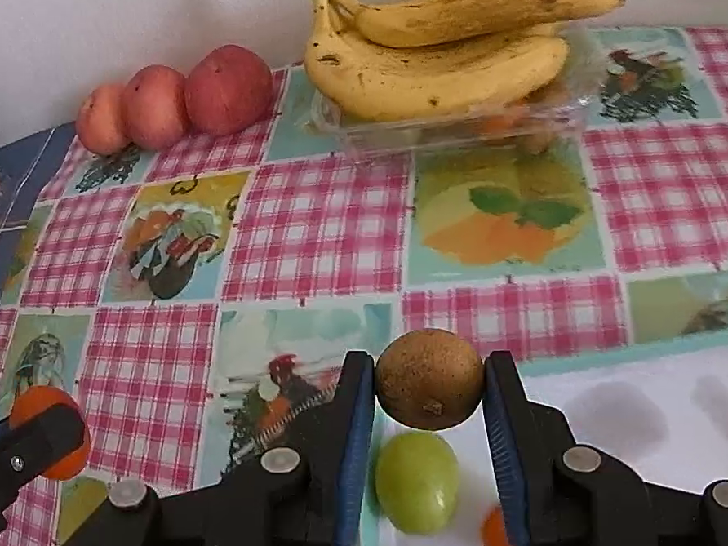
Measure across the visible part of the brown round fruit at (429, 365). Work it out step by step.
Actual size ≈ 2.5 cm
Opposite edges: (429, 329), (429, 430)
Size in pixels = 430 - 329 = 101 px
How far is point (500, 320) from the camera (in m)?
0.27
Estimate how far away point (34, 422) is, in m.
0.13
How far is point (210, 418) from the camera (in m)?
0.27
